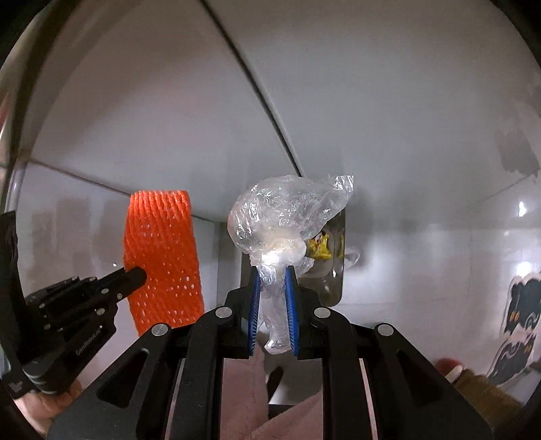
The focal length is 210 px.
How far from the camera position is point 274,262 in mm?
107

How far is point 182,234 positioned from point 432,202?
15.11 inches

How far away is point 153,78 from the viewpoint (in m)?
0.085

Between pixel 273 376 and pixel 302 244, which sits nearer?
pixel 302 244

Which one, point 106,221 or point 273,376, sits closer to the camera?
point 106,221

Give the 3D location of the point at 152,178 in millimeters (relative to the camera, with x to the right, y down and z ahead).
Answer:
(-173, -65, 269)

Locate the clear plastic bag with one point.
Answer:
(287, 217)

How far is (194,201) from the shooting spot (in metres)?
0.418

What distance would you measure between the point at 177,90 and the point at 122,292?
14.8cm

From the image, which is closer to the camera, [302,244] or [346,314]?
[302,244]

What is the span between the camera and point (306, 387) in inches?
23.93

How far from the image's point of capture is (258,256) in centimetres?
10.8

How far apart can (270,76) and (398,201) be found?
31.2 centimetres

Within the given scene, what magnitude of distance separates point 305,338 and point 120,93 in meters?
0.169

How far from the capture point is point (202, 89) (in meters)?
0.102

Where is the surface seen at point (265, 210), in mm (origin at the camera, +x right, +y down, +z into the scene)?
(-2, -6, 110)

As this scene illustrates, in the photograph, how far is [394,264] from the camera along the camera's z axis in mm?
584

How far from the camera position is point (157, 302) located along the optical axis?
0.144 m
